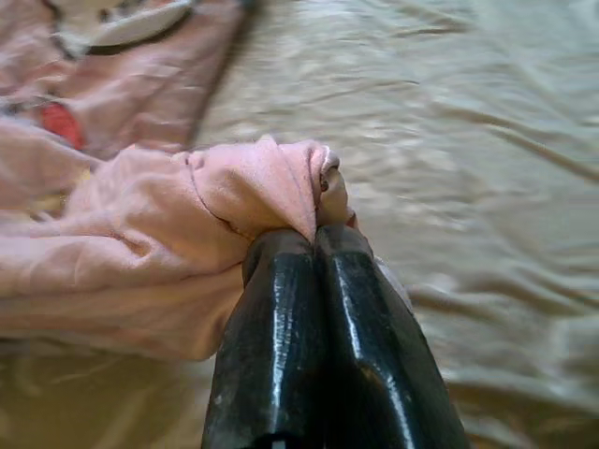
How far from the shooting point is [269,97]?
1.532 ft

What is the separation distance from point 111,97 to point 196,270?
1.186ft

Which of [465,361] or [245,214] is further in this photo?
[465,361]

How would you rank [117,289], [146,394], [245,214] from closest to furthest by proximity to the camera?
[245,214], [117,289], [146,394]

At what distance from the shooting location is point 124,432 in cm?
27.0

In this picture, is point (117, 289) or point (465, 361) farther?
point (465, 361)

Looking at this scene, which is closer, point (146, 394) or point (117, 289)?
point (117, 289)

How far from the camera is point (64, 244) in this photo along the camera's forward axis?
0.135 m

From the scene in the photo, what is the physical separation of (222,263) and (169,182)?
3.0 centimetres

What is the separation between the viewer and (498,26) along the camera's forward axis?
0.517 metres

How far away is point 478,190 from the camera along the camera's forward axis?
1.234ft

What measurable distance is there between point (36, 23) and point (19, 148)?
0.257m

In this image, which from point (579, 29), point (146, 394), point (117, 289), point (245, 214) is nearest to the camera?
point (245, 214)

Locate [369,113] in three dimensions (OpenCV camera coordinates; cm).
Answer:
(8.8, -13.0, 44.4)

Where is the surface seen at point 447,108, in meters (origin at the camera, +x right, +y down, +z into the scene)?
(0.181, -0.135, 0.440)

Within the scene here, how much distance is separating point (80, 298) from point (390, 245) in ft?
0.893

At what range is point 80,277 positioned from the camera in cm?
12.8

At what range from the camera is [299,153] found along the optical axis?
0.345ft

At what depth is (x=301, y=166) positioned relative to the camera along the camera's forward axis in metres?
0.101

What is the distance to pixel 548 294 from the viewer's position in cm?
31.7

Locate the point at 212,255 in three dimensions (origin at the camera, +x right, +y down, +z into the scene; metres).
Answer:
(-0.025, 0.010, 0.113)

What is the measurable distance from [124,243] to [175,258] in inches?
0.96

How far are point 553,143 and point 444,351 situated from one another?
0.270m
